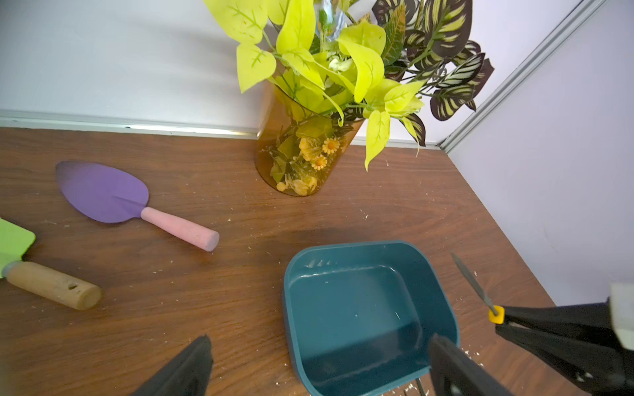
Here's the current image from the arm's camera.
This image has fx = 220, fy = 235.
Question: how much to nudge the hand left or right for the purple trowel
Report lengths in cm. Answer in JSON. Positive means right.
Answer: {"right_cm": -27.8}

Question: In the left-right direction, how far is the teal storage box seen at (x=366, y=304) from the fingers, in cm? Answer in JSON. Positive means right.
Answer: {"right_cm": 7.7}

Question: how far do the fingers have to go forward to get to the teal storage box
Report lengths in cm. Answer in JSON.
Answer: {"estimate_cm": 19.1}

